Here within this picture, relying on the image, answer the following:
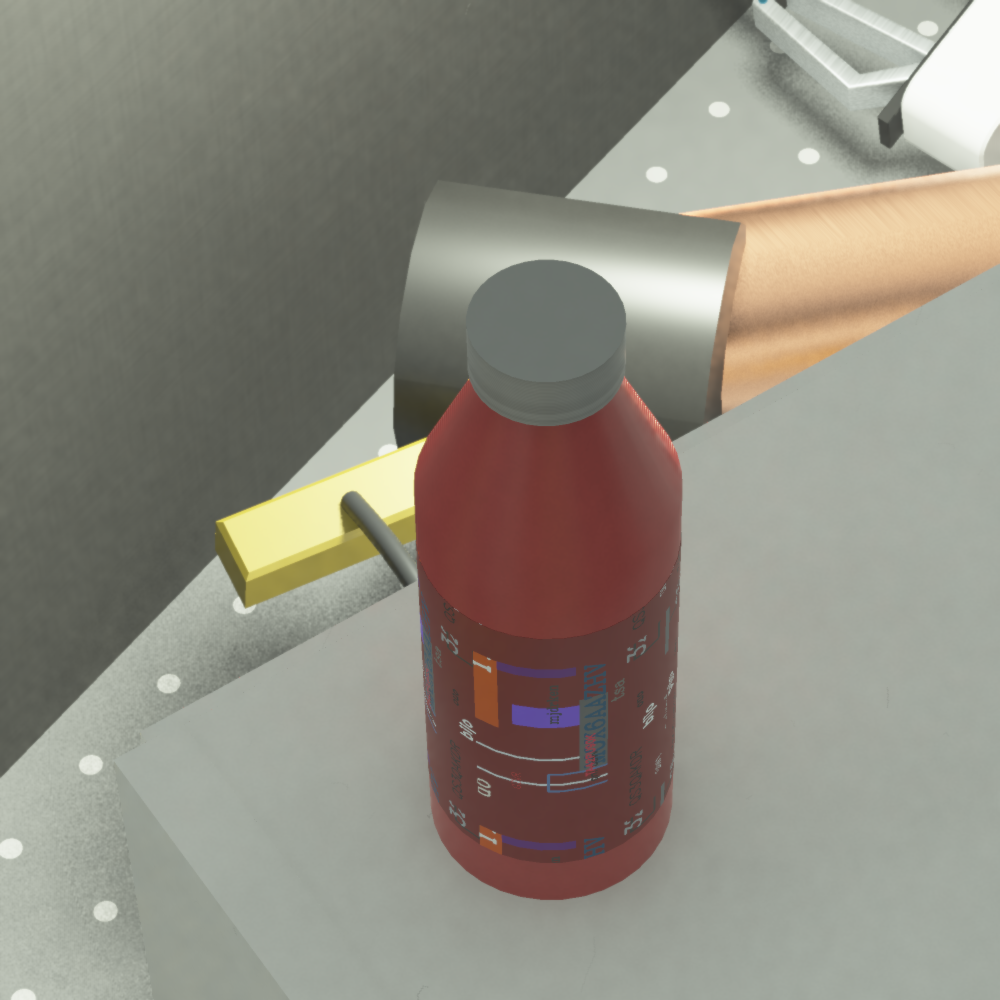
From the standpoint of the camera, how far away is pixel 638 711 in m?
0.812

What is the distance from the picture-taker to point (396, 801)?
0.872 metres

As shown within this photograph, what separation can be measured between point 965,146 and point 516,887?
0.870m

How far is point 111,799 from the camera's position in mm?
1620

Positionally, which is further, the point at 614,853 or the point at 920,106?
the point at 920,106

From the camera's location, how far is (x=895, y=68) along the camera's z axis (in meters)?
1.693

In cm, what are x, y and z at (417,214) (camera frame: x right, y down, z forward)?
(-3.5, -12.2, 169.7)

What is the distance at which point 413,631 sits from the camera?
2.953 ft

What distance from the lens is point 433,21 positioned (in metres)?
1.623

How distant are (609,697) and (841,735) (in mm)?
98

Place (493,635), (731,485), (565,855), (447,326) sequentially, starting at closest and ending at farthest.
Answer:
1. (493,635)
2. (565,855)
3. (731,485)
4. (447,326)

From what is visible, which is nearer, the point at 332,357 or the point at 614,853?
the point at 614,853

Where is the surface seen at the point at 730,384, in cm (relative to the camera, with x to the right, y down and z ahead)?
(8.2, -4.1, 141.9)

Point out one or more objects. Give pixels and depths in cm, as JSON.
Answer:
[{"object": "bottle", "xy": [549, 594], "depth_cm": 76.8}]

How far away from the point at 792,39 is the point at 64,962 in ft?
1.643

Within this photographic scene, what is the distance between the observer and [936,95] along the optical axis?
1671 millimetres

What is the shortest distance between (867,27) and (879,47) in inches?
0.55

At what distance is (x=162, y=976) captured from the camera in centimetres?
94.1
